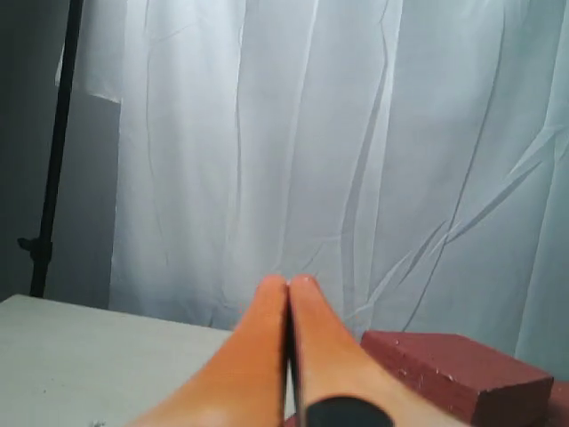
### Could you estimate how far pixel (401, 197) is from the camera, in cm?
That's 74.2 cm.

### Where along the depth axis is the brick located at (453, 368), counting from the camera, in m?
0.400 m, roughly.

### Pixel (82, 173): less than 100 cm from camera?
yes

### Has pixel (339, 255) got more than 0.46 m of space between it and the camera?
yes

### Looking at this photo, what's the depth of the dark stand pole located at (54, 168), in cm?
74.9 cm.

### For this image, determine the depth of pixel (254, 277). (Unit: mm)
I'd estimate 774 mm.

